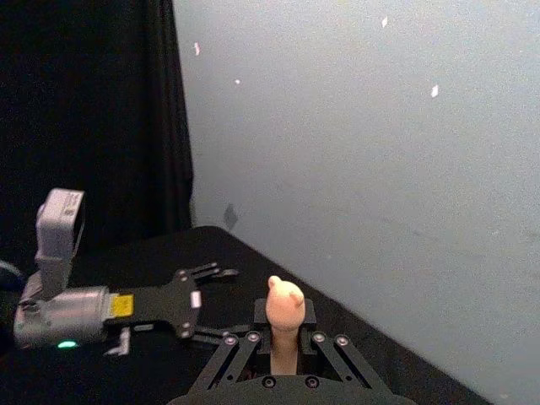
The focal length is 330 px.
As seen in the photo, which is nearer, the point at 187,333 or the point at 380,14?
the point at 187,333

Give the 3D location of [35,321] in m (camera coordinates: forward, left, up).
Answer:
(0.310, 0.220, -0.112)

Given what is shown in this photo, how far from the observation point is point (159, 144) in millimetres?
923

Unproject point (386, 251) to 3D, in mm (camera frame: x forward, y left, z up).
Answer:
(492, -174, -72)

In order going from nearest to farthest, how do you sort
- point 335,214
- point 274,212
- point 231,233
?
point 335,214
point 274,212
point 231,233

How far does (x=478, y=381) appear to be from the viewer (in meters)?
0.42

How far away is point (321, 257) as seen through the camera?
607mm

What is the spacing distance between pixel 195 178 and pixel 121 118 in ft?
0.82

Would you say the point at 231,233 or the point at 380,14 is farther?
the point at 231,233

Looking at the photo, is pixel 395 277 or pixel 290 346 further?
pixel 395 277

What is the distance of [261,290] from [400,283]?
251 millimetres

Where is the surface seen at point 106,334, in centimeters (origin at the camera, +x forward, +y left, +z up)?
(34.2, 16.8, -13.7)

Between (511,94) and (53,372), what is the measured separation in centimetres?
63.1

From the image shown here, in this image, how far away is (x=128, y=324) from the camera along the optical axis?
0.34 metres

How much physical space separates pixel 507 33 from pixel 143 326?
474 mm

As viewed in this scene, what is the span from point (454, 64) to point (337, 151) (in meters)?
0.20

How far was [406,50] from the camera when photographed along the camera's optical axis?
408 millimetres

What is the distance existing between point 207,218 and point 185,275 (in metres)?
0.57

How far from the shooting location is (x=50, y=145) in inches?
31.72

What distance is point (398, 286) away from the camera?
48.6 cm

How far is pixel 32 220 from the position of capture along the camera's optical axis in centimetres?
82.3

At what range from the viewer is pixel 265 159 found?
2.247 feet

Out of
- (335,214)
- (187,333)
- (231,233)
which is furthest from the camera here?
(231,233)
